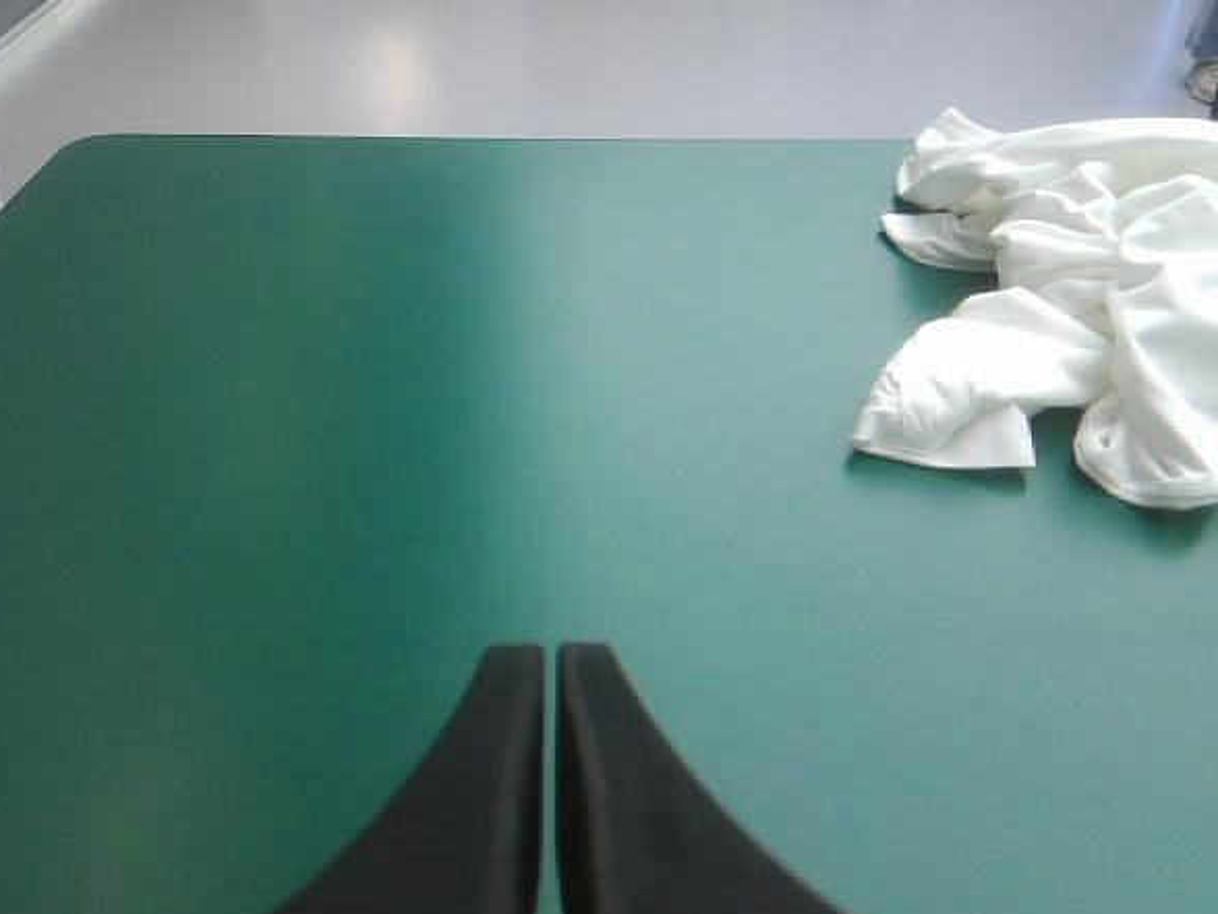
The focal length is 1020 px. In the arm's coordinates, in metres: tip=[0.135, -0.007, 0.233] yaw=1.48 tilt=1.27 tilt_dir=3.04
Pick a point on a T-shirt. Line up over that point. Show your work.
T-shirt: at (1074, 334)
Going straight down, the gripper lands: below the picture
Offset right in the picture ≈ 0.245 m
Offset up in the picture ≈ 0.322 m
Picture right, in the arm's axes = (cos(yaw), sin(yaw)) = (cos(1.48), sin(1.48)) = (0.091, 0.996)
Picture up, in the arm's axes = (-sin(yaw), cos(yaw)) = (-0.996, 0.091)
Move = offset right × picture right + offset up × picture up = 0.245 × (0.091, 0.996) + 0.322 × (-0.996, 0.091) = (-0.298, 0.273) m
Goal = tip + move = (0.135, -0.007) + (-0.298, 0.273) = (-0.163, 0.266) m
Distance to move = √((-0.298)² + 0.273²) = 0.404 m
Lined up to begin with (within 0.02 m)? 0.404 ≥ 0.02, so no
